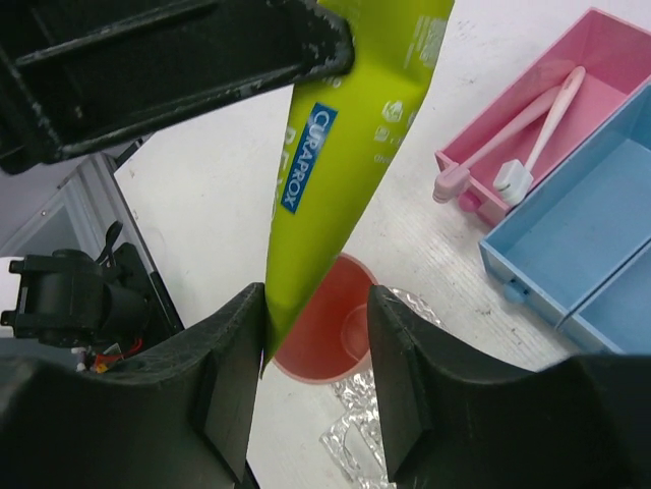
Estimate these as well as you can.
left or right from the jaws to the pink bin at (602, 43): Right
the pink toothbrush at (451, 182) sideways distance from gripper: Right 10 cm
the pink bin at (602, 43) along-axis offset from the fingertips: 25 cm
